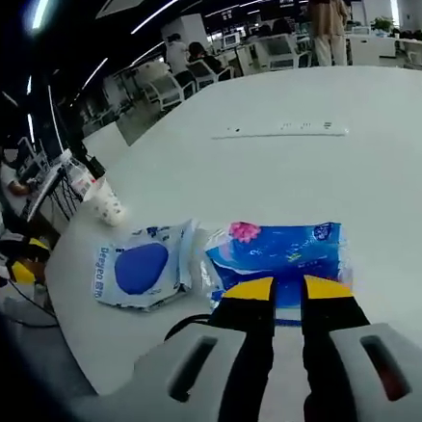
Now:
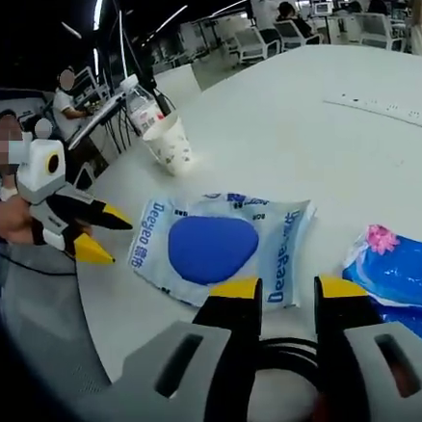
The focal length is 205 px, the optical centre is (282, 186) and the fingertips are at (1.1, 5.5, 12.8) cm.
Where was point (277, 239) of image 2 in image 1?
[177, 249]
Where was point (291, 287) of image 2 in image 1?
[180, 277]
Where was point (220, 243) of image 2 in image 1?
[145, 262]
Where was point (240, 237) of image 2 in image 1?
[157, 254]
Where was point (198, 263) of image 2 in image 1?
[135, 280]
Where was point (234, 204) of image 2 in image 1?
[151, 234]
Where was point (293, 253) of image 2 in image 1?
[183, 256]
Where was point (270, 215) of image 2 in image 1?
[172, 234]
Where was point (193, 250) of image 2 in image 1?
[131, 273]
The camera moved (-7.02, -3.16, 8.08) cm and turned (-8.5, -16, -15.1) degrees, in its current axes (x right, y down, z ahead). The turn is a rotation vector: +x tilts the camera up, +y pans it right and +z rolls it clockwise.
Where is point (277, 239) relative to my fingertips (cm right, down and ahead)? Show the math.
Same point in image 1: (177, 249)
Lens distortion: too large to triangulate
Depth ~ 17.4 cm
Right of the camera = (x - centre x) * depth / focal length = (277 - 282) * 17.4 / 205 = -0.4 cm
Down from the camera = (y - centre y) * depth / focal length = (239 - 186) * 17.4 / 205 = 4.5 cm
From the fingertips = (right, down, depth) - fingertips = (-0.4, 4.5, 17.4) - (1.1, 5.5, 12.8) = (-1.5, -1.0, 4.6) cm
Is that point where the fingertips would close? no
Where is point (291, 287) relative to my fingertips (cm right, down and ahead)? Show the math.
Same point in image 1: (180, 277)
Lens distortion: large, but it mostly cancels out here
Corrected for the turn = (180, 277) rotated by (8.5, 16, 15.1) degrees = (233, 218)
Disparity in y = 218 - 287 = -69 px
Pixels from centre = 218 - 186 = 32 px
Depth = (focal length * move down - pixels from centre * move ahead) / disparity = (205 * (-3.16) - 32 * 8.08) / (-69) = (-647.8 - 258.56) / (-69) = -906.36 / (-69) = 13.1 cm
Right of the camera ~ 0.6 cm
Down from the camera ~ 7.1 cm
From the fingertips = (right, down, depth) - fingertips = (0.6, 7.1, 13.1) - (1.1, 5.5, 12.8) = (-0.5, 1.6, 0.3) cm
Is that point where the fingertips would close? maybe
